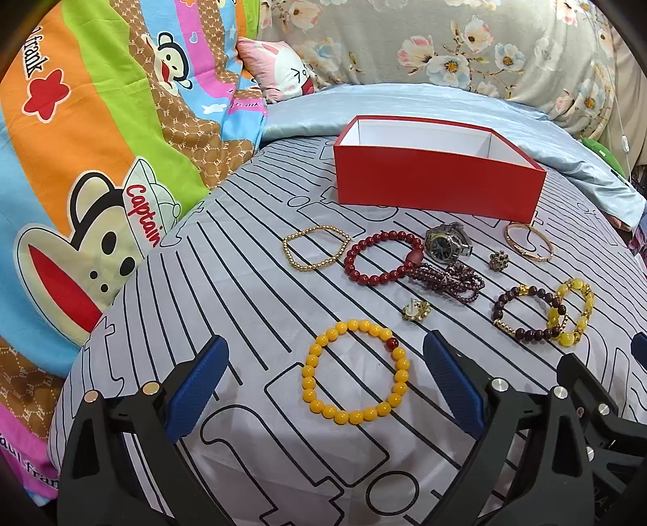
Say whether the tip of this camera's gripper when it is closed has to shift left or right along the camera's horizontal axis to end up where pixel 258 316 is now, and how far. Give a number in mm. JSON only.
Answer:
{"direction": "left", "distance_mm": 47}

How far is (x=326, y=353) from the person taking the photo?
14.4 centimetres

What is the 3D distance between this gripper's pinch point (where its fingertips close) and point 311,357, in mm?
24

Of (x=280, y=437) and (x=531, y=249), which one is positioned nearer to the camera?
(x=280, y=437)

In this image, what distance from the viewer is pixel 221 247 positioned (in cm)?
23.2

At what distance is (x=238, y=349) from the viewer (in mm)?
152

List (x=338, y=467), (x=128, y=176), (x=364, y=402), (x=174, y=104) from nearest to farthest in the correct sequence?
(x=338, y=467) < (x=364, y=402) < (x=128, y=176) < (x=174, y=104)

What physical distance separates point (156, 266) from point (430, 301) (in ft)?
0.86

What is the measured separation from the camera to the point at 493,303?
0.15m

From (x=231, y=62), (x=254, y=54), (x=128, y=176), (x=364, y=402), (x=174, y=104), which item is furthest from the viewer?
(x=254, y=54)

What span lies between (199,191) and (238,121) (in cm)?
24.5

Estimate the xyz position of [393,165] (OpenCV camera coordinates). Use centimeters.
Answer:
(6.6, -9.3, 21.8)

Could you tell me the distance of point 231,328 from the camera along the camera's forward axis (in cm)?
16.4

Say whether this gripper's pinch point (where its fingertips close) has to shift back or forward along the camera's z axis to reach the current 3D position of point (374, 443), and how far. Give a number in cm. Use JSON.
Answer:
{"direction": "back", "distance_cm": 3.0}

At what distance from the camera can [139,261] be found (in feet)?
0.79

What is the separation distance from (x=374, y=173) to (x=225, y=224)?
170mm

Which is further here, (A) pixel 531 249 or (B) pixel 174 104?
(B) pixel 174 104

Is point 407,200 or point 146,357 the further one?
point 407,200

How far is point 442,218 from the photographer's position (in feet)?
0.76

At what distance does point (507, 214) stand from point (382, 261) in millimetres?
161

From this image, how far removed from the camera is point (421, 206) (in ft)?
0.79

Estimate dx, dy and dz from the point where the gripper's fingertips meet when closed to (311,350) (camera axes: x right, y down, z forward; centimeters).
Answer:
(-0.7, 1.8, 1.3)

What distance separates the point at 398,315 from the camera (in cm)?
15.9

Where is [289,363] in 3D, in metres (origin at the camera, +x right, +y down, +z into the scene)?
(-0.021, 0.061, 0.142)

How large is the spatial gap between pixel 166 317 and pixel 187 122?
0.42m

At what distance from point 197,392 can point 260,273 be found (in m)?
0.13

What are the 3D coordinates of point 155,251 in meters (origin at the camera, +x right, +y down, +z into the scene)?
(-0.200, -0.013, 0.246)
